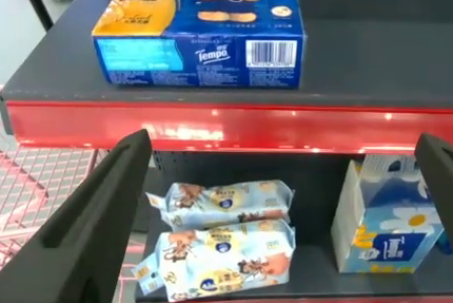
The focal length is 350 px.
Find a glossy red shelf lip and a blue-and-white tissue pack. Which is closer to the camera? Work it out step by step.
Glossy red shelf lip: at (189, 127), depth ≈ 28.8 cm
Blue-and-white tissue pack: at (195, 207), depth ≈ 59.4 cm
Comparison: 28.8 < 59.4
Closer to the camera: glossy red shelf lip
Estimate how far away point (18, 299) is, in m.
0.07
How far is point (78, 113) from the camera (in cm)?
28.9
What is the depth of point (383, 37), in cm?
36.3
